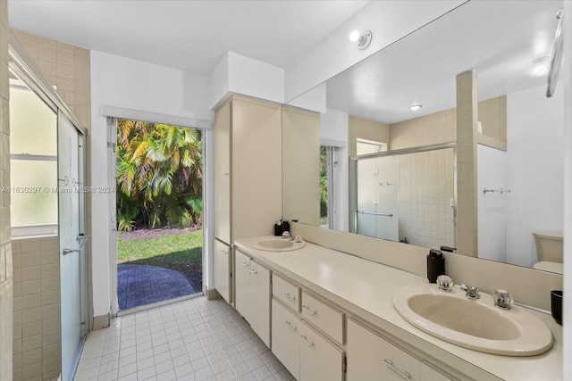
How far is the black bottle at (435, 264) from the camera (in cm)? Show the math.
Edge pixels: (434, 249), (434, 283)
Physical size ≈ 17.8 cm
Size in the image = 283 − 249 = 34 px
Focal length ≈ 240 px
Depth = focal length × physical size / size in the image = 240 × 17.8 / 34 = 125.6 cm
